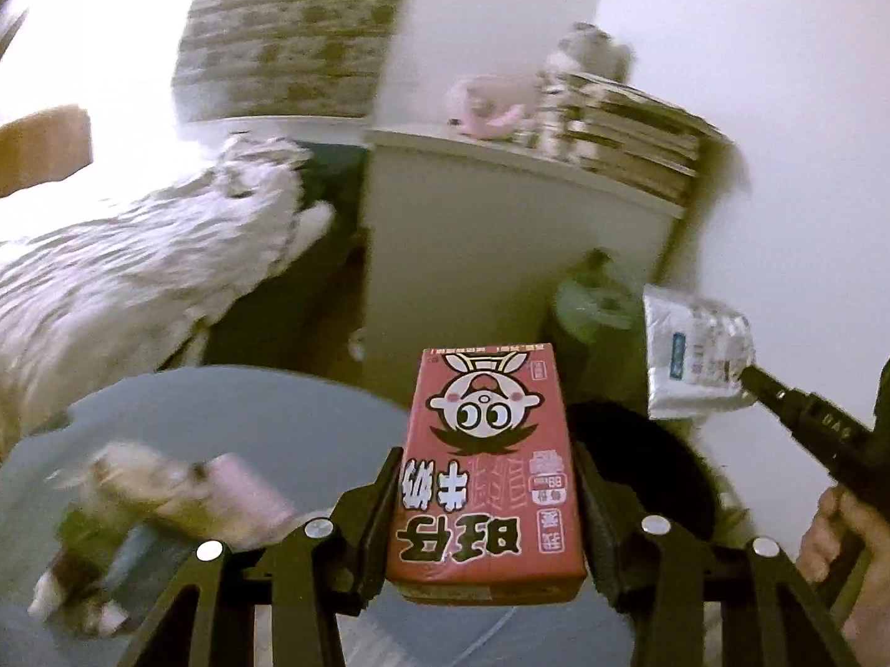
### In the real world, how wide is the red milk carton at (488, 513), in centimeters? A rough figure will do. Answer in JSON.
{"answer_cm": 5}

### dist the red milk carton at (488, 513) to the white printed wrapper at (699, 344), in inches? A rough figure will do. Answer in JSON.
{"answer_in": 10}

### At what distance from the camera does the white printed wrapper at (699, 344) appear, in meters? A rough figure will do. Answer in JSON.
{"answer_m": 0.28}

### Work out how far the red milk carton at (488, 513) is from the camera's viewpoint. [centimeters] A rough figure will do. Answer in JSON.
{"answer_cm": 9}

